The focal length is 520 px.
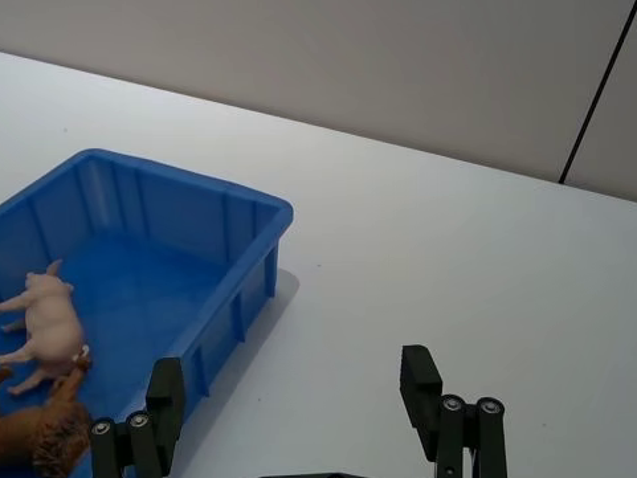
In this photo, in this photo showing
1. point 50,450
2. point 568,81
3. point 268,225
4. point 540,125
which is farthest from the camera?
point 540,125

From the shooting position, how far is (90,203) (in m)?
0.401

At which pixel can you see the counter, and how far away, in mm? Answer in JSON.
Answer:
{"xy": [450, 273], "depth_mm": 418}

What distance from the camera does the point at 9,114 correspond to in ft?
1.868

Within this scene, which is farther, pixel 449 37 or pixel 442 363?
pixel 449 37

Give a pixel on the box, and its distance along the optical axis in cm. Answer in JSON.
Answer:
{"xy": [240, 215], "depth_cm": 36.6}

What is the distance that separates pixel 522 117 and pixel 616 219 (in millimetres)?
126

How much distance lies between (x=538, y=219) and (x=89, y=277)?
38.5cm

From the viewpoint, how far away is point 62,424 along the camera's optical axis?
25.4 centimetres

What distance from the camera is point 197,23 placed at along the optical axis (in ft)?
1.907

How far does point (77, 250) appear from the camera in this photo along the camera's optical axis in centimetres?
39.6

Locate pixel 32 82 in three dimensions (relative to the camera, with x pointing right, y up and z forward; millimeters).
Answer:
(-366, 200, 635)

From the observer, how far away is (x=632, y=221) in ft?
1.602

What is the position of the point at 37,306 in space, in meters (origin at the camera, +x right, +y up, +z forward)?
(-0.177, -0.043, 0.316)

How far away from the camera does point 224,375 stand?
0.327 meters

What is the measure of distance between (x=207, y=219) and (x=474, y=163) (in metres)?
0.304

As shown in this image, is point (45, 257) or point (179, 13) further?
point (179, 13)

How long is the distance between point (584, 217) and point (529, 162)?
0.083 metres

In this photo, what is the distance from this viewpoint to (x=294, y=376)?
331mm
